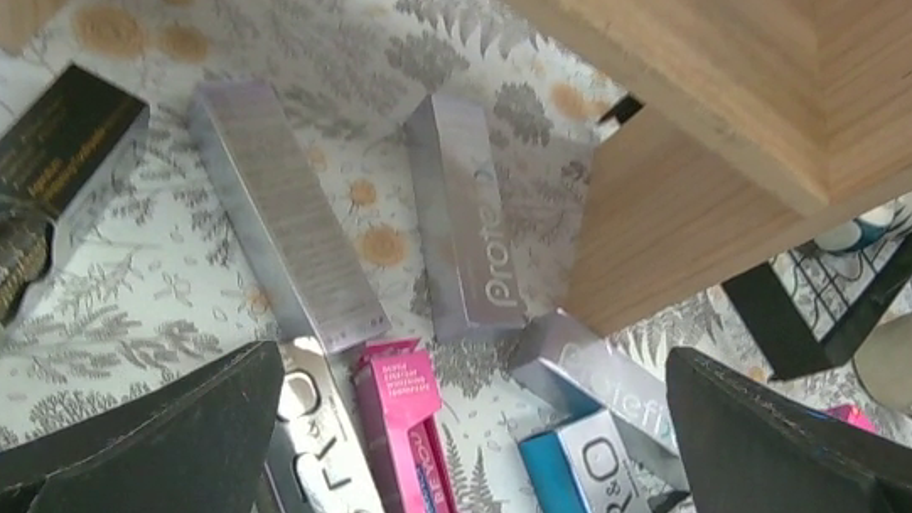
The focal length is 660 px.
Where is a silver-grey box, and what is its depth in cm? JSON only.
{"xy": [477, 302], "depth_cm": 40.4}
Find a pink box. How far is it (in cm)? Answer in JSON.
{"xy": [398, 395], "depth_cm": 35.8}
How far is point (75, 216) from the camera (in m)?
0.309
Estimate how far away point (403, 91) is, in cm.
48.9
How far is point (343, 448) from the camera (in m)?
0.320
